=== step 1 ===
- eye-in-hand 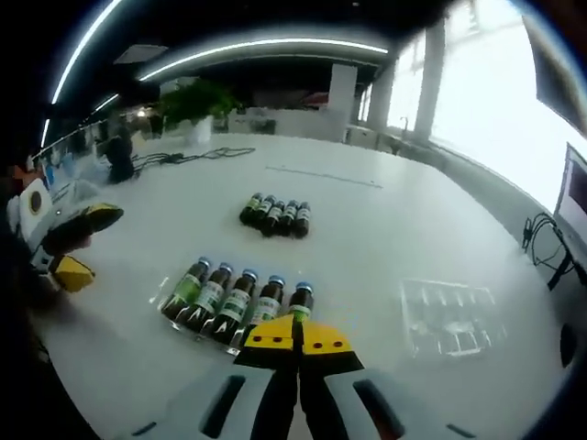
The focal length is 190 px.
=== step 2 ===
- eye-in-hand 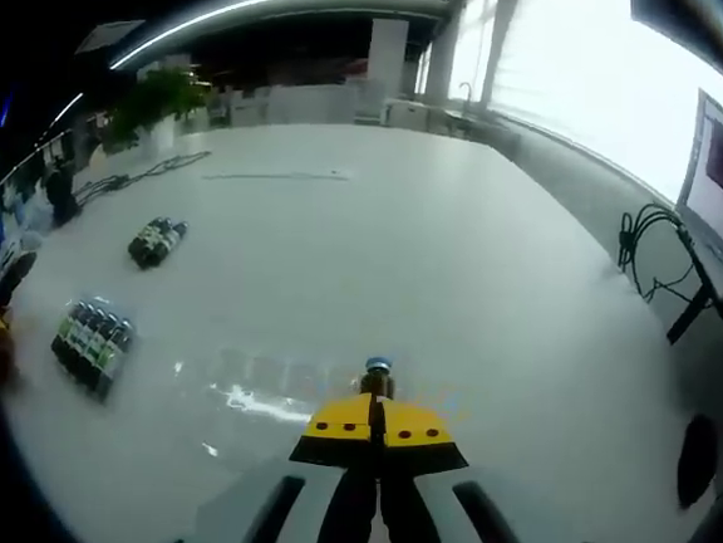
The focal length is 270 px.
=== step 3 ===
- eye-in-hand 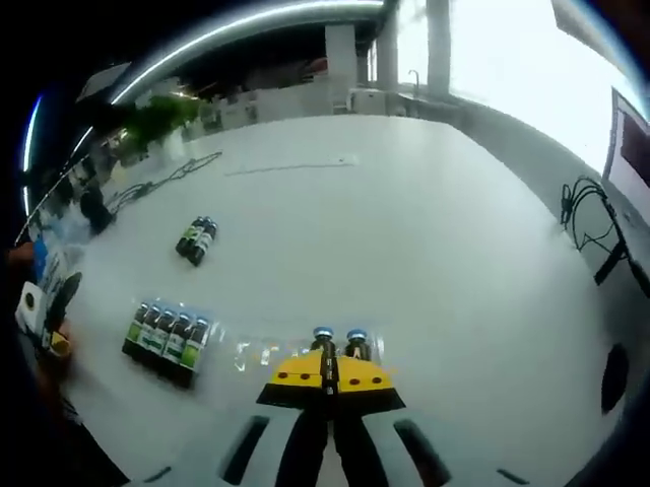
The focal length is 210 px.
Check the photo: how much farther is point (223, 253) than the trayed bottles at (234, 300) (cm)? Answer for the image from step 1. Approx. 7.0 centimetres
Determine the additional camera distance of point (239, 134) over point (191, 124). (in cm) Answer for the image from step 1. Approx. 31.5 centimetres
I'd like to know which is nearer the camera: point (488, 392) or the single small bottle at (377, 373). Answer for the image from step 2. The single small bottle at (377, 373)
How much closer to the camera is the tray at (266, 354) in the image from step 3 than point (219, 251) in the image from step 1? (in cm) 4.9 centimetres
